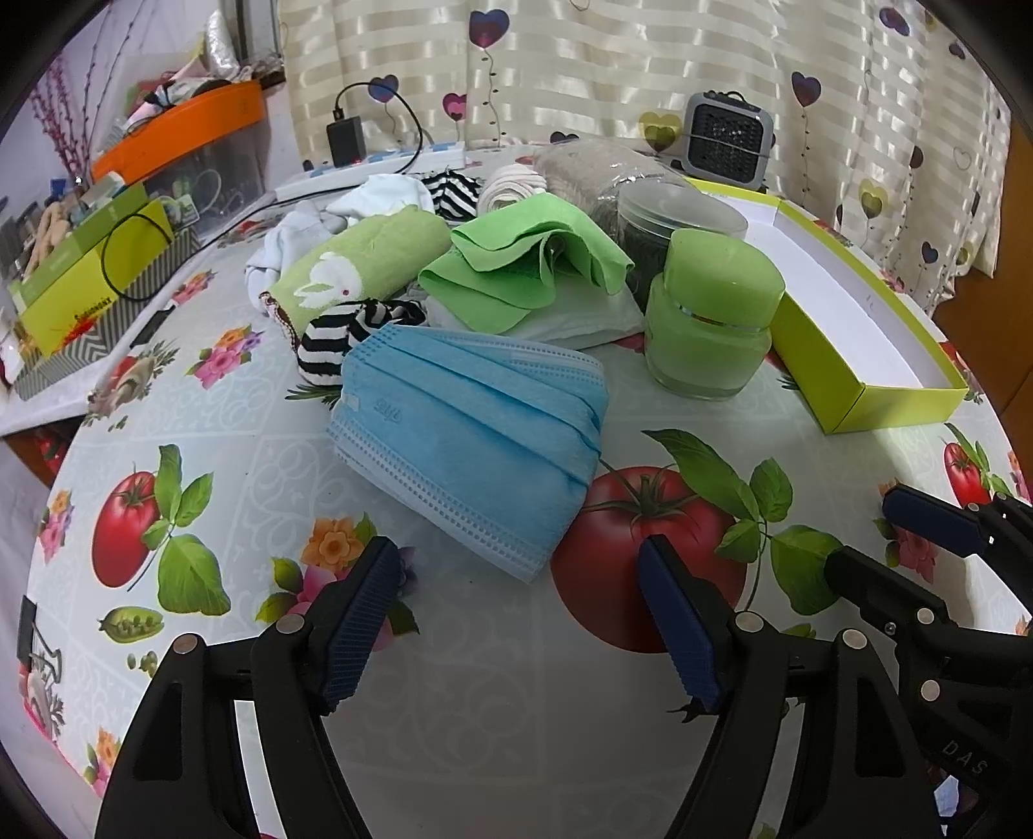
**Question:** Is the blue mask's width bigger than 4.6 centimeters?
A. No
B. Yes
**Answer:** B. Yes

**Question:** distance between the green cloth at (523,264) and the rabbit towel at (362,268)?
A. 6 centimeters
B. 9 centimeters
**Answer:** B. 9 centimeters

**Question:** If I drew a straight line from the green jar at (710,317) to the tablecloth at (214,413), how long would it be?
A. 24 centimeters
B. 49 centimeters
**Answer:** A. 24 centimeters

